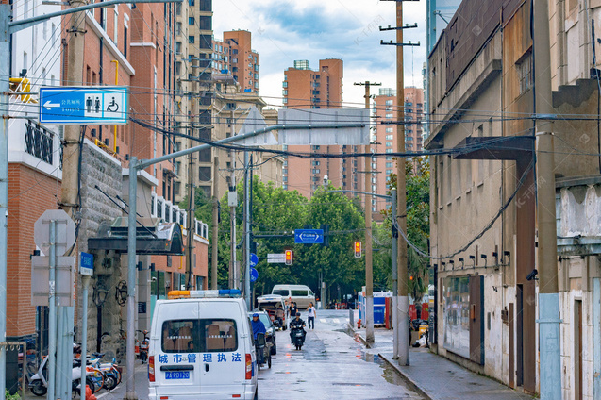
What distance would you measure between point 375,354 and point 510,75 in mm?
18081

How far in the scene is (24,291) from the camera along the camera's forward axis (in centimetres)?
2165

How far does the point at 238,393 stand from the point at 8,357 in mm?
6094

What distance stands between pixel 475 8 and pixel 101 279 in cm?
1550

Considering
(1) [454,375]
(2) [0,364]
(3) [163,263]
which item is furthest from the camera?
(3) [163,263]

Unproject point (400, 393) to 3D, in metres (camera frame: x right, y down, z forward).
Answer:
(2.58, 4.99, 22.76)

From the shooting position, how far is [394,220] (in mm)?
34411

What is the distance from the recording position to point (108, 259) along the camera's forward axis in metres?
30.9

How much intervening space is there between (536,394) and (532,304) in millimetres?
2146

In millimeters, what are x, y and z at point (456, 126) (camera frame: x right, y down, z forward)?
(5639, -2648, 32168)

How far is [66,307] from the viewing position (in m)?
16.0

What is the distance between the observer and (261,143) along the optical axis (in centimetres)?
1973

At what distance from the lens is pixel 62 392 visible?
1567 centimetres

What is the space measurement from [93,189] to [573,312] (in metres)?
16.2

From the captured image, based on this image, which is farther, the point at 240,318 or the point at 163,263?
the point at 163,263

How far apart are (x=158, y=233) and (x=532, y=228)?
42.7 feet

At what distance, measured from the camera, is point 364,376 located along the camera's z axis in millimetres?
27450

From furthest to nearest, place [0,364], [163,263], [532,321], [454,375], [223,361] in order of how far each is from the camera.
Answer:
1. [163,263]
2. [454,375]
3. [532,321]
4. [223,361]
5. [0,364]

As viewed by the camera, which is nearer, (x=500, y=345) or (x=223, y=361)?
(x=223, y=361)

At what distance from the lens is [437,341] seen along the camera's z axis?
37.6 m

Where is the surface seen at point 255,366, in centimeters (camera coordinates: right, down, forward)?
(-90, 330, 1751)

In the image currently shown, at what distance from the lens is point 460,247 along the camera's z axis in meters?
31.8

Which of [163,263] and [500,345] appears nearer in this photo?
[500,345]
